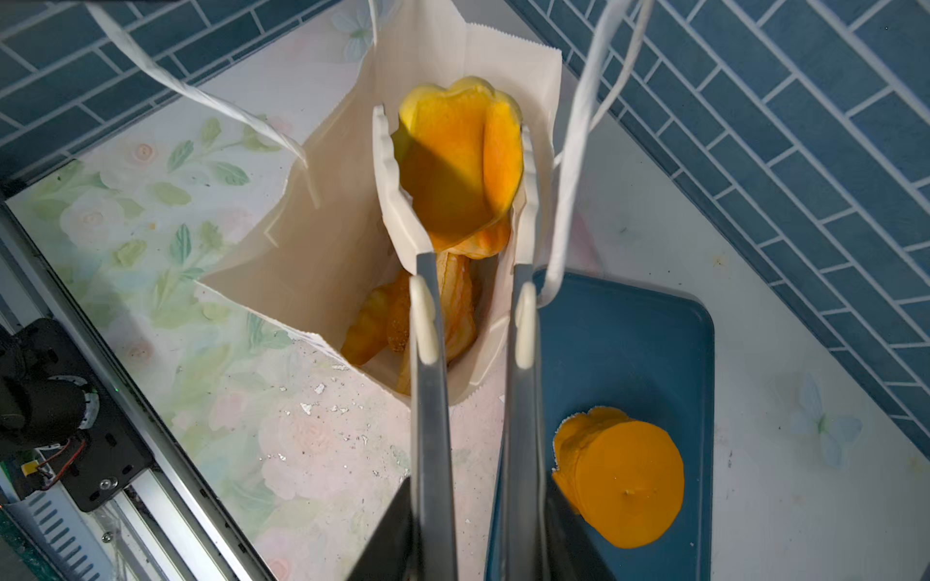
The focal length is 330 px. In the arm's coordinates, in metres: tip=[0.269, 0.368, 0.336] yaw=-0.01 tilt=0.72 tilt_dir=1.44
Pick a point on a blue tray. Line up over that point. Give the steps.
Blue tray: at (627, 340)
Spot straight below the gripper: (440, 415)
Gap right in the image ≈ 0.250 m
Gap up in the image ≈ 0.091 m
Image right, in the arm's axes = (cos(yaw), sin(yaw)) = (cos(-0.01), sin(-0.01)) = (1.000, -0.010)
Image up, in the arm's axes = (-sin(yaw), cos(yaw)) = (0.010, 1.000)
Move = gap right × image right + gap up × image up = 0.250 × (1.000, -0.010) + 0.091 × (0.010, 1.000) = (0.251, 0.088) m
Goal = tip + move = (0.269, 0.368) + (0.251, 0.088) = (0.520, 0.456) m
Length of the move = √(0.251² + 0.088²) = 0.266 m
Lined up to begin with (within 0.02 m)? 0.266 ≥ 0.02, so no
